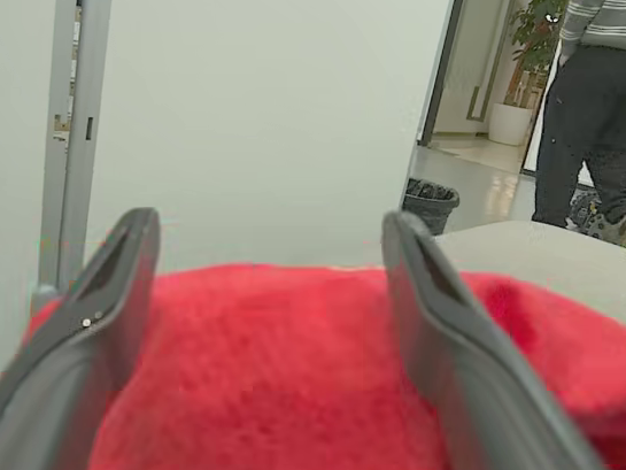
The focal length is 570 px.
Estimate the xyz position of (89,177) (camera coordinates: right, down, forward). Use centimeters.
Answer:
(-34.0, -8.8, 82.1)

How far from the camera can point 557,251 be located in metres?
1.11

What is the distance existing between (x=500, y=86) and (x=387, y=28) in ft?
11.43

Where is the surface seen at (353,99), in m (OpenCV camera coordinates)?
(0.091, -0.310, 1.272)

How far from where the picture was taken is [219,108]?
0.98 metres

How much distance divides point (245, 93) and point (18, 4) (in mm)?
433

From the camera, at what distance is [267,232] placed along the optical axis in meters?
1.20

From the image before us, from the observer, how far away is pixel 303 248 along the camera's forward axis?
1314mm

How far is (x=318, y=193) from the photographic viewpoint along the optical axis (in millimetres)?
1288

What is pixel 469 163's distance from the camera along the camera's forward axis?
4286mm

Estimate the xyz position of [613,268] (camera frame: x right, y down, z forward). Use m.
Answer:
(0.546, 0.058, 1.082)

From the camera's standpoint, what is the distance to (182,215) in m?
0.99

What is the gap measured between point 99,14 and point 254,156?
0.42 metres

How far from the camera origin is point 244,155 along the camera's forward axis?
106.3cm

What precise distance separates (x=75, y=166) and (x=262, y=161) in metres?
0.40

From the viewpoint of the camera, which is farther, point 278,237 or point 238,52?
point 278,237

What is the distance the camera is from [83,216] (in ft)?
2.75

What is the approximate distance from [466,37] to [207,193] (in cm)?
398.7

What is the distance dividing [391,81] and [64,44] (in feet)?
2.73
